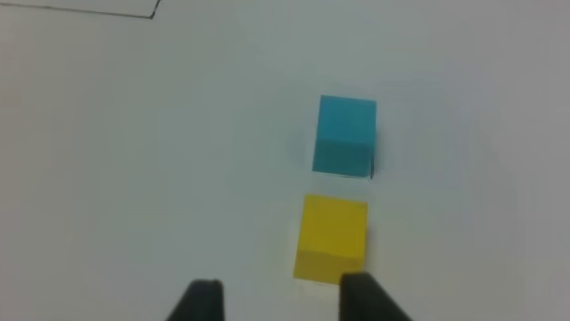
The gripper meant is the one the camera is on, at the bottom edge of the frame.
How far must the jaws travel forward to reach the level of the yellow block at [331, 243] (centimetres)? 21.5
gripper pushed 20 cm where it points... still short of the sky-blue block at [347, 120]? Write 1 for yes and 0 for no. 1
Is the tool tip left of the sky-blue block at [347, 120]? Write 1 for yes and 0 for no. 1
